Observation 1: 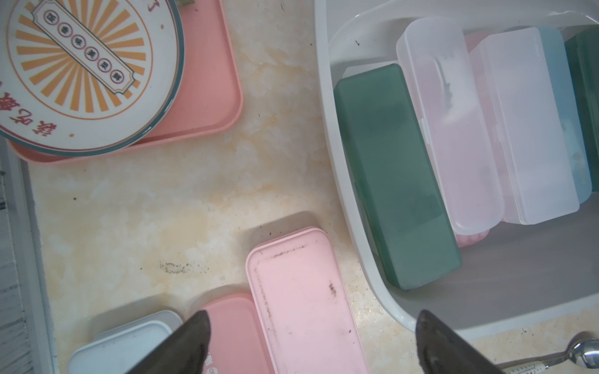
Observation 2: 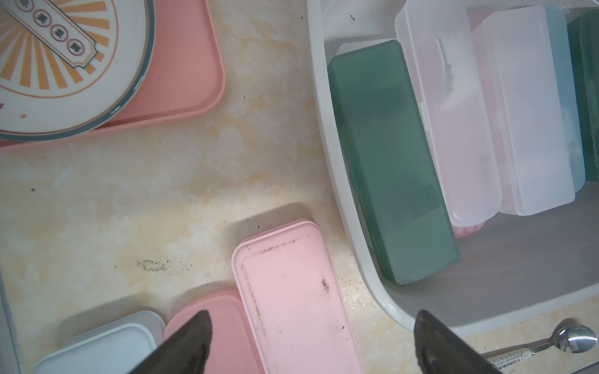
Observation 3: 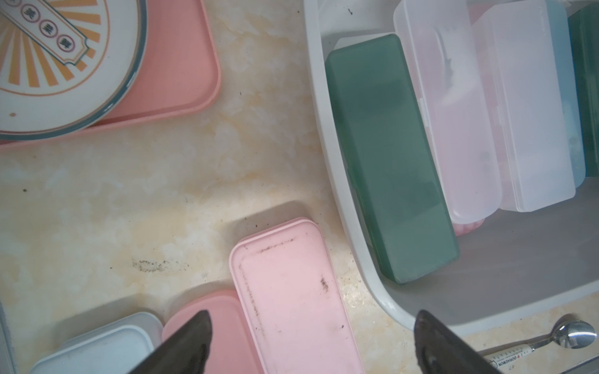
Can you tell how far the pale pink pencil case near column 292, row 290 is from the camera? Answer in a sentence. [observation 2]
Measured from the camera, the pale pink pencil case near column 292, row 290 is 19.5 cm away.
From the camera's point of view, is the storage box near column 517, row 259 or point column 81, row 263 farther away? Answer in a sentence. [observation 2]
Between the storage box near column 517, row 259 and point column 81, row 263, the one that lies farther from the camera is the storage box near column 517, row 259.
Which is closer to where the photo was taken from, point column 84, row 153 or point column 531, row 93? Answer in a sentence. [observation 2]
Comparing point column 84, row 153 with point column 531, row 93, the nearer to the camera is point column 84, row 153.
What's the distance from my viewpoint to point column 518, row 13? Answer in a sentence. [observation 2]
Relative to the camera, point column 518, row 13 sits at a depth of 22.0 cm.
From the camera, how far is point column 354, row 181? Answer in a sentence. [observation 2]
From where the picture was taken, point column 354, row 181 is about 18.9 cm away.
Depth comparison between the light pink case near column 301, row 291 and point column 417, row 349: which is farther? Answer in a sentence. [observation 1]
In terms of distance to the camera, between the light pink case near column 301, row 291 and point column 417, row 349 the larger belongs to the light pink case near column 301, row 291.
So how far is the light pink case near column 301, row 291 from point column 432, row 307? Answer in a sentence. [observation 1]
Point column 432, row 307 lies at a distance from the light pink case near column 301, row 291 of about 11.8 cm.
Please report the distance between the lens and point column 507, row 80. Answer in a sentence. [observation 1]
The depth of point column 507, row 80 is 22.5 cm.
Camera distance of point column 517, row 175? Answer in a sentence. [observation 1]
The distance from the camera to point column 517, row 175 is 22.6 cm.
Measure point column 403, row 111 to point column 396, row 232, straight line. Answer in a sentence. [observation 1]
The straight-line distance between point column 403, row 111 and point column 396, row 232 is 10.7 cm.
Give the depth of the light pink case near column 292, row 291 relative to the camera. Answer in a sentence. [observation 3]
The camera sees the light pink case near column 292, row 291 at a depth of 19.2 cm.
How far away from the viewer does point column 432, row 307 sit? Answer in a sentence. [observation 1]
The estimated depth of point column 432, row 307 from the camera is 18.5 cm.
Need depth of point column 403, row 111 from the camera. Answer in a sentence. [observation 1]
The range from the camera to point column 403, row 111 is 19.9 cm.
